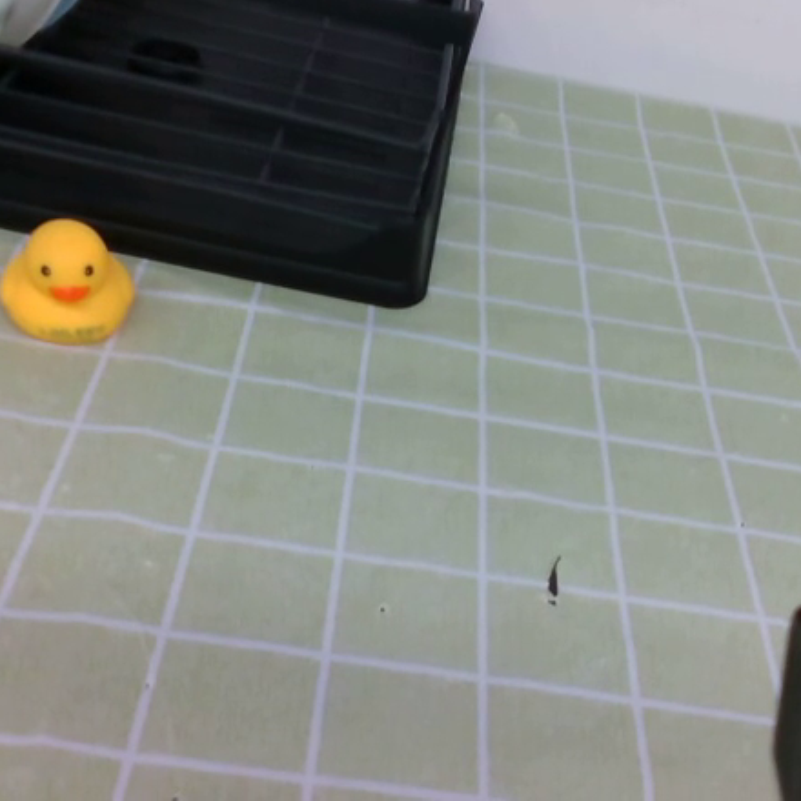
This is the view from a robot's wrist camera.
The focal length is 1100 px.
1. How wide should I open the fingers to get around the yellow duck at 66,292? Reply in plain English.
To fit around the yellow duck at 66,292, the fingers should spread 4.3 centimetres.
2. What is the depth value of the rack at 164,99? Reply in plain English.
The camera sees the rack at 164,99 at a depth of 51.6 centimetres.
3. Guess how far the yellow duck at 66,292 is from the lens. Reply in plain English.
The range from the camera to the yellow duck at 66,292 is 40.3 centimetres.
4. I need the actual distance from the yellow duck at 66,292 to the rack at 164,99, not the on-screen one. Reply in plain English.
The estimated distance from the rack at 164,99 to the yellow duck at 66,292 is 15.1 centimetres.
